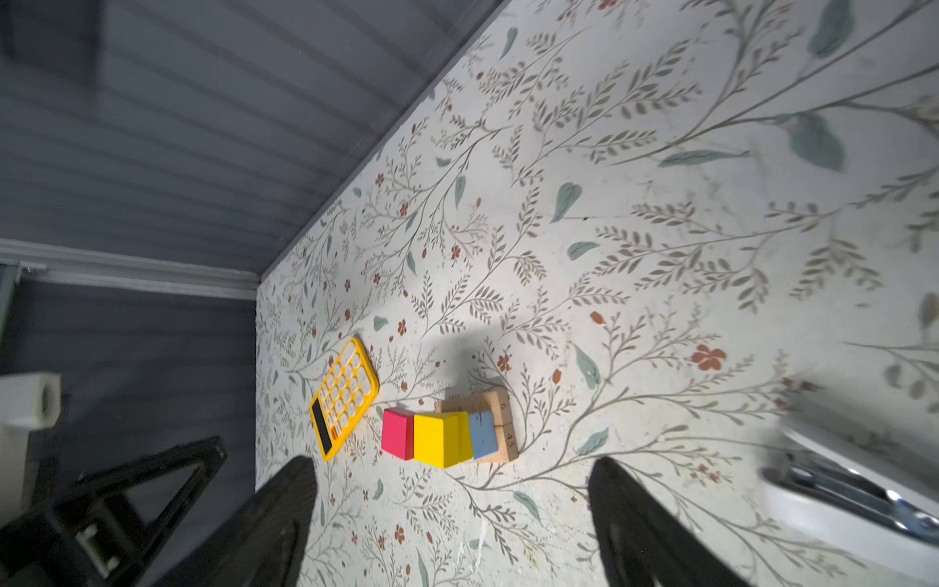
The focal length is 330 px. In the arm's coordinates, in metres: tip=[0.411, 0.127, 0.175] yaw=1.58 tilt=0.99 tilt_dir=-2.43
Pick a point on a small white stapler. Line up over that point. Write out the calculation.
Small white stapler: pixel (839, 494)
Where the gripper would land: (628, 413)
Error right in the image ≈ 0.083 m
Error up in the image ≈ -0.020 m
Image right, in the arm's axes = (cos(yaw), sin(yaw)) = (cos(1.58), sin(1.58)) = (-0.009, 1.000)
Image up, in the arm's axes = (-sin(yaw), cos(yaw)) = (-1.000, -0.009)
Move = error right * image right + error up * image up = 0.083 * (-0.009, 1.000) + (-0.020) * (-1.000, -0.009) = (0.019, 0.083) m
New position = tip + move = (0.411, 0.127) + (0.019, 0.083) = (0.430, 0.210) m
Length of the move = sqrt(0.019^2 + 0.083^2) = 0.085 m
Lined up before the move (within 0.02 m)? 0.085 >= 0.02, so no
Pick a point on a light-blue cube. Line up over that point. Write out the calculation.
Light-blue cube: pixel (480, 420)
Where the gripper would land: (628, 413)
Error right in the image ≈ -0.096 m
Error up in the image ≈ -0.010 m
Image right, in the arm's axes = (cos(yaw), sin(yaw)) = (cos(1.58), sin(1.58)) = (-0.009, 1.000)
Image up, in the arm's axes = (-sin(yaw), cos(yaw)) = (-1.000, -0.009)
Move = error right * image right + error up * image up = -0.096 * (-0.009, 1.000) + (-0.010) * (-1.000, -0.009) = (0.011, -0.096) m
New position = tip + move = (0.411, 0.127) + (0.011, -0.096) = (0.422, 0.031) m
Length of the move = sqrt(0.011^2 + (-0.096)^2) = 0.097 m
Lined up before the move (within 0.02 m)? 0.097 >= 0.02, so no
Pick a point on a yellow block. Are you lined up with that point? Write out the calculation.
Yellow block: pixel (435, 426)
Where the gripper would land: (628, 413)
Error right in the image ≈ -0.100 m
Error up in the image ≈ -0.009 m
Image right, in the arm's axes = (cos(yaw), sin(yaw)) = (cos(1.58), sin(1.58)) = (-0.009, 1.000)
Image up, in the arm's axes = (-sin(yaw), cos(yaw)) = (-1.000, -0.009)
Move = error right * image right + error up * image up = -0.100 * (-0.009, 1.000) + (-0.009) * (-1.000, -0.009) = (0.010, -0.100) m
New position = tip + move = (0.411, 0.127) + (0.010, -0.100) = (0.421, 0.027) m
Length of the move = sqrt(0.010^2 + (-0.100)^2) = 0.100 m
Lined up (within 0.02 m)? 0.100 >= 0.02, so no
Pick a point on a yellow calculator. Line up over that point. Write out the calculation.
Yellow calculator: pixel (347, 392)
Where the gripper would land: (628, 413)
Error right in the image ≈ -0.328 m
Error up in the image ≈ -0.001 m
Image right, in the arm's axes = (cos(yaw), sin(yaw)) = (cos(1.58), sin(1.58)) = (-0.009, 1.000)
Image up, in the arm's axes = (-sin(yaw), cos(yaw)) = (-1.000, -0.009)
Move = error right * image right + error up * image up = -0.328 * (-0.009, 1.000) + (-0.001) * (-1.000, -0.009) = (0.004, -0.328) m
New position = tip + move = (0.411, 0.127) + (0.004, -0.328) = (0.415, -0.201) m
Length of the move = sqrt(0.004^2 + (-0.328)^2) = 0.328 m
Lined up before the move (within 0.02 m)? 0.328 >= 0.02, so no
